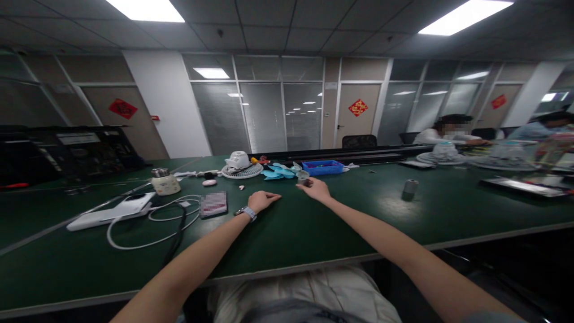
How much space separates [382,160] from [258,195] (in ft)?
2.79

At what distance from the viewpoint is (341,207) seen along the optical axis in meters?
0.36

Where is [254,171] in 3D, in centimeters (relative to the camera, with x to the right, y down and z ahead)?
(-17.9, 5.4, 73.9)

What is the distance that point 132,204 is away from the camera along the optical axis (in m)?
0.42

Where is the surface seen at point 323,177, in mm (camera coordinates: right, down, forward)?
(185, 95, 737)

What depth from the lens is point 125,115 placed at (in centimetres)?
241.9

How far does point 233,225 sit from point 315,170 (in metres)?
0.51

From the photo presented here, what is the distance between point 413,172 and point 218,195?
97.2 centimetres

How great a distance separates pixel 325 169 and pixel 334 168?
0.173 ft

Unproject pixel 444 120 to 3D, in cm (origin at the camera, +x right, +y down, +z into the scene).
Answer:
(178.3, -65.6, 161.3)

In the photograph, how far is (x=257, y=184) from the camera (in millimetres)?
672

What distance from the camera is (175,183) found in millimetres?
568

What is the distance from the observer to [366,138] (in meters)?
1.68

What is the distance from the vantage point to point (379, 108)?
3228 millimetres

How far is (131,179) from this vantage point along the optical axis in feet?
2.50

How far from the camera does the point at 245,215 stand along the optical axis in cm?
35.3

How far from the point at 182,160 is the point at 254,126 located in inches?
97.76
